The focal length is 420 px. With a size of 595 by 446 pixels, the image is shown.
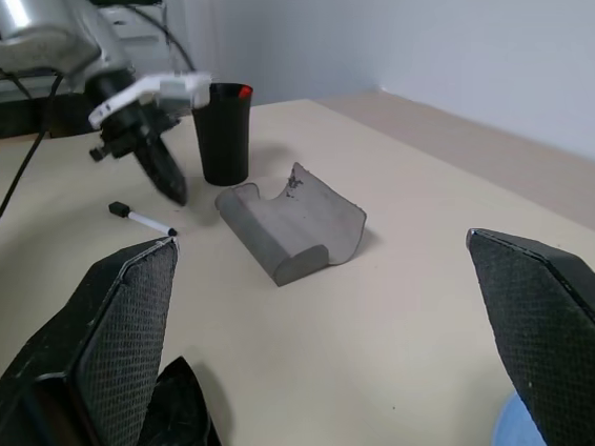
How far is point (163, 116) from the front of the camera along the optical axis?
0.386 m

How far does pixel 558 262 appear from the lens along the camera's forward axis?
7.4 cm

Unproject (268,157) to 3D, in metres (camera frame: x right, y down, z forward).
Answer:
(-0.042, -0.096, 0.608)

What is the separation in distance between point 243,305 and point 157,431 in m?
0.125

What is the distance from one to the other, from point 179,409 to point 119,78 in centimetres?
29.3

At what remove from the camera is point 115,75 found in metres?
0.374

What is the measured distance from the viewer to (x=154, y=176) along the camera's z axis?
0.395 m

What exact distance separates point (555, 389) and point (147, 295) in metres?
0.074

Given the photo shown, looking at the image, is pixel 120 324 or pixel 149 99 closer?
pixel 120 324

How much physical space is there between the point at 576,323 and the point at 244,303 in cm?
29.8

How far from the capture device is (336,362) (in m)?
0.294

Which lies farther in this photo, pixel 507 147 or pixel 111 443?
pixel 507 147

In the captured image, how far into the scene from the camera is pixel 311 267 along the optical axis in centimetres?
37.6

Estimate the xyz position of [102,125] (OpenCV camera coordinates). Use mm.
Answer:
(-176, -88, 369)

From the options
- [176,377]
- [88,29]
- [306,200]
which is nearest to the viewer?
[176,377]

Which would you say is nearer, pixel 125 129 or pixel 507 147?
pixel 125 129

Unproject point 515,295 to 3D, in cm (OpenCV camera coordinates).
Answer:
(4.2, 1.4, 8.2)

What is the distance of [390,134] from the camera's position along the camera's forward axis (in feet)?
2.321

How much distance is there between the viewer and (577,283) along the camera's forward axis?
0.069 metres

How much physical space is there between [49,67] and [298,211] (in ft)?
0.899

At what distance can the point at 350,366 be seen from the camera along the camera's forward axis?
290mm

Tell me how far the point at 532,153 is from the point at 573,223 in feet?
0.713

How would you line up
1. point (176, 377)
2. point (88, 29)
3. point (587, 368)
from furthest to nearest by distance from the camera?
point (88, 29) → point (176, 377) → point (587, 368)
